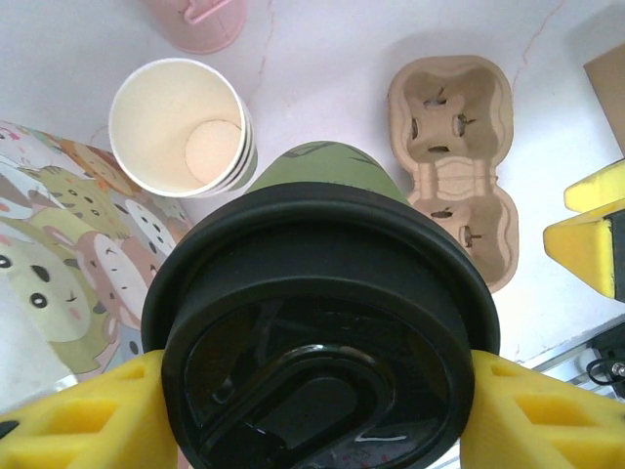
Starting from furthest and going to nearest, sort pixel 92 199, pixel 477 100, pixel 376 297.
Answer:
pixel 477 100 → pixel 92 199 → pixel 376 297

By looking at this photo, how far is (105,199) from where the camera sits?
223 mm

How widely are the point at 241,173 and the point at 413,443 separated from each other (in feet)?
0.748

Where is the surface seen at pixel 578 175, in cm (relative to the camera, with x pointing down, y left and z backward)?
(-6.0, -27.3, -39.1)

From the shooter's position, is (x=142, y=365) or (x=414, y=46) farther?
(x=414, y=46)

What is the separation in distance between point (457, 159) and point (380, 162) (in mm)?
80

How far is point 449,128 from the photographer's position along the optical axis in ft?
1.229

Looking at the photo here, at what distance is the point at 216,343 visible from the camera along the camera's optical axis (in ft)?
0.258

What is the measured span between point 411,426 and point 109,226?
18.1 centimetres

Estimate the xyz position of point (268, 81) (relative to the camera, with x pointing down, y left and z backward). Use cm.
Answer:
(-15.3, 4.5, -38.5)

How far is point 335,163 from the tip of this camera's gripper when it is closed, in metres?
0.059

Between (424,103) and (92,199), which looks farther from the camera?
(424,103)

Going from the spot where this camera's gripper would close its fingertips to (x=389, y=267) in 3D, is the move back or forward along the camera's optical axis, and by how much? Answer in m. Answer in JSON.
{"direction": "back", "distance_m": 0.019}

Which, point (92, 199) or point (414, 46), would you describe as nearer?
point (92, 199)

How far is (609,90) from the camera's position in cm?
37.1

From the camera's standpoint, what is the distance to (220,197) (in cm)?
38.8

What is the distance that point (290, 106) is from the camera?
1.265 feet

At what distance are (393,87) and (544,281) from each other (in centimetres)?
25.3

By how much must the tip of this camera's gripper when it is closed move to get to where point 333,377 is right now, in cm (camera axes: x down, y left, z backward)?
(-0.5, -0.3, 1.4)

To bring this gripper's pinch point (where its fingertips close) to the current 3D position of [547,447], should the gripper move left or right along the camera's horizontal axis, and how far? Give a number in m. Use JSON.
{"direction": "right", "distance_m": 0.034}

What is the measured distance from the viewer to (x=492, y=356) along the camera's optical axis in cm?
8.8

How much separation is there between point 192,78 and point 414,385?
244 mm

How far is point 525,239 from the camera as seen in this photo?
0.393 m

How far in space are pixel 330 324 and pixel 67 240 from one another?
0.452 ft

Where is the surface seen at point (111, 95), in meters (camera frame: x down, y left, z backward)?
(-0.140, 0.203, -0.384)

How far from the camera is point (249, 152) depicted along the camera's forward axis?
278 millimetres

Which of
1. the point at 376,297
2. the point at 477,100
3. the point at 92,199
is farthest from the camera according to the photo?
the point at 477,100
